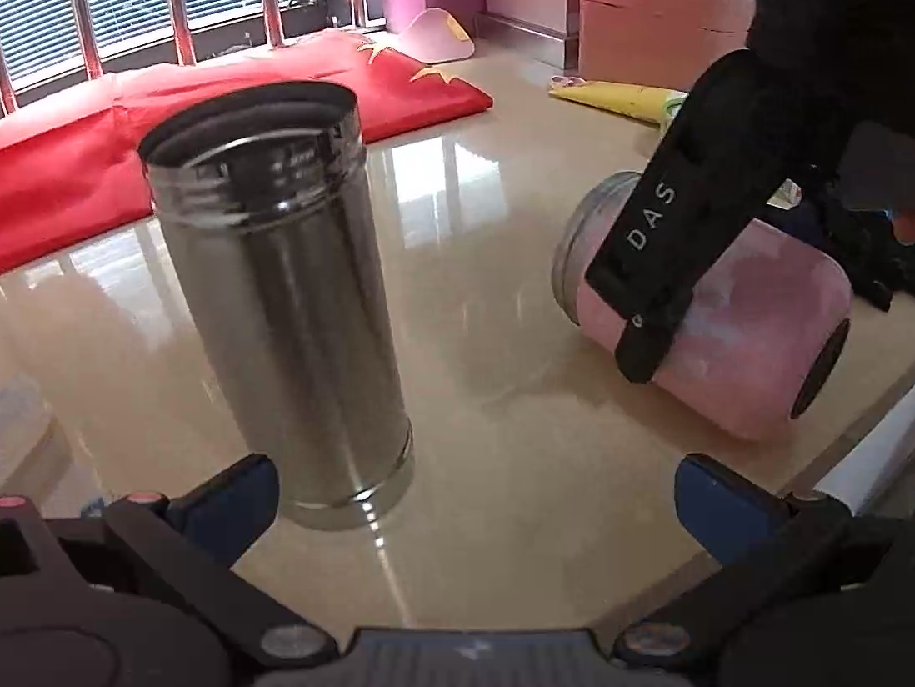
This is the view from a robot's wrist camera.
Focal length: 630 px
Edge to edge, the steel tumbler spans 59mm.
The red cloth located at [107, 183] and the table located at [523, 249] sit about 370mm from each other.
